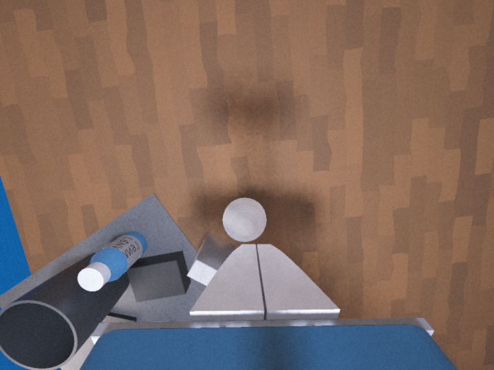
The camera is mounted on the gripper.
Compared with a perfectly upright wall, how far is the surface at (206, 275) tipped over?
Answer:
90 deg
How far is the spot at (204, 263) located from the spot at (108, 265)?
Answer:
12.1 cm
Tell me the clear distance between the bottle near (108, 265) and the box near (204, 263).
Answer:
8.9 cm
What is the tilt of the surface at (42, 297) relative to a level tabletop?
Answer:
90 deg
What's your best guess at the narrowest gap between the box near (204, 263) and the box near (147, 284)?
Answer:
3.3 cm
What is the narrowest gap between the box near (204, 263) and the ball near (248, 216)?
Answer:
2.5 cm
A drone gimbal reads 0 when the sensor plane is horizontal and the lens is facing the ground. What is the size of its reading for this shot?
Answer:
10 deg
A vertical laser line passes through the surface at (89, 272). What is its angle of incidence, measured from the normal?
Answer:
1 deg
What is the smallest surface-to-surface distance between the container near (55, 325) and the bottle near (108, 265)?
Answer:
1.0 cm
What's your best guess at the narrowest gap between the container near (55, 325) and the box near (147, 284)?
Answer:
1.6 cm
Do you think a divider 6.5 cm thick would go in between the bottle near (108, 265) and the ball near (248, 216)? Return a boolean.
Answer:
True
